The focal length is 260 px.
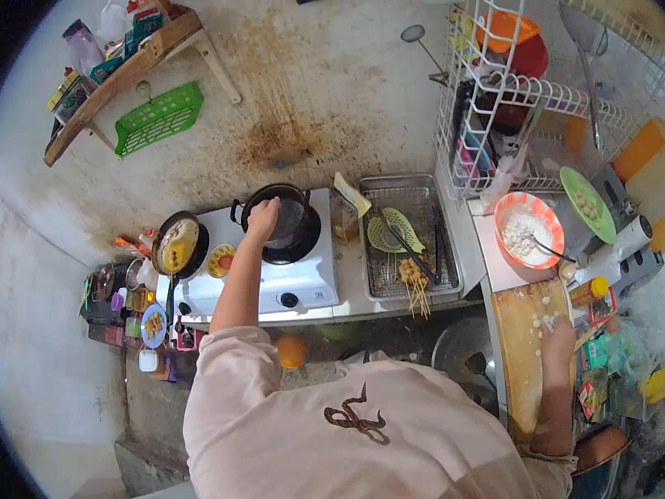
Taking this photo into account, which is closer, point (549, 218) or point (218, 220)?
point (549, 218)

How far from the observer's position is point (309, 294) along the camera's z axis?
2.402 ft

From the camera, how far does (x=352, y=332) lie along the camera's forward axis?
1277 mm

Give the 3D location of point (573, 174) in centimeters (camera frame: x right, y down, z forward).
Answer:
(51.8, -17.3, 34.9)

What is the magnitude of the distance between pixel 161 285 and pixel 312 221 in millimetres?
627

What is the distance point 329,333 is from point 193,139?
106.7cm

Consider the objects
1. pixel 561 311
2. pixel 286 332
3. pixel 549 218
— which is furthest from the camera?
pixel 286 332

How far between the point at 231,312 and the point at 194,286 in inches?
21.17

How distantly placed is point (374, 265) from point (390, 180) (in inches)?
12.85

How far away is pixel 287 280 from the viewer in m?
0.732

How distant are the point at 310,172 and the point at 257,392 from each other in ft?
2.420

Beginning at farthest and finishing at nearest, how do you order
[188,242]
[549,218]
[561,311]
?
[188,242] → [549,218] → [561,311]

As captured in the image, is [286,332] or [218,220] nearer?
[218,220]

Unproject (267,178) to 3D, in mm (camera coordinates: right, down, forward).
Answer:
(-229, -246, 844)

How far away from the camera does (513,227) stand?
482mm

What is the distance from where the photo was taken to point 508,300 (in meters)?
0.421

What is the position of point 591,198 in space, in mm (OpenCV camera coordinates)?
(583, -124, 342)

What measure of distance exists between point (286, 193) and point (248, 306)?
509mm

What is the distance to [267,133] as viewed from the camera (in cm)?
66.8

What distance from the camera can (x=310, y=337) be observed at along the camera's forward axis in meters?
1.283

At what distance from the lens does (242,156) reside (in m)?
0.738

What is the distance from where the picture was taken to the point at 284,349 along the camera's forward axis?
128.1 centimetres
